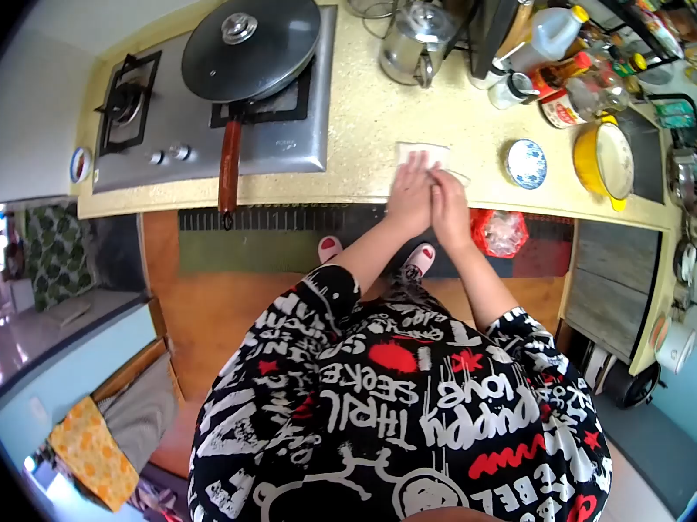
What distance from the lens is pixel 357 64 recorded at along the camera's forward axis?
18.56 inches

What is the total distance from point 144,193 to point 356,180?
1.835ft

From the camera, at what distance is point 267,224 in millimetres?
1409

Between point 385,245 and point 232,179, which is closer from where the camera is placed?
point 232,179

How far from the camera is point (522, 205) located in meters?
0.53

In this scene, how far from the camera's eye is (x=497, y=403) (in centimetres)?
21.0

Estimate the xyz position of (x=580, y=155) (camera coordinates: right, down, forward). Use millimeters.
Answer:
(600, -270, 463)

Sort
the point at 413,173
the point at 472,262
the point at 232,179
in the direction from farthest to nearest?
the point at 413,173 > the point at 472,262 > the point at 232,179

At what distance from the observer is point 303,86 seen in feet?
1.56

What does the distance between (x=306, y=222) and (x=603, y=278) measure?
5.530 ft

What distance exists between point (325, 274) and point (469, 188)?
366 millimetres

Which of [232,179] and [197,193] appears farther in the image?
[197,193]

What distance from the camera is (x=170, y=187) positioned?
53.9cm

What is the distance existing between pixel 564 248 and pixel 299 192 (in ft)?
5.72

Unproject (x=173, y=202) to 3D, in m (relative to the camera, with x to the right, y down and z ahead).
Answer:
(-0.434, -0.138, 0.553)

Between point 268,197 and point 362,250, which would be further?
point 268,197

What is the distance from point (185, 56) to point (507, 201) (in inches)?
30.01

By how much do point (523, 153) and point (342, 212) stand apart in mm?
1002

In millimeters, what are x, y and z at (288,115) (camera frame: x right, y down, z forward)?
(-131, -303, 496)

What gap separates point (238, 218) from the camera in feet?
4.66

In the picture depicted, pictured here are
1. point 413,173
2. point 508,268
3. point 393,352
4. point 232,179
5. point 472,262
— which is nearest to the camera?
point 393,352

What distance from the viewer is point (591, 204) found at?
1.684 ft

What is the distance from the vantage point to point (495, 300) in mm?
400
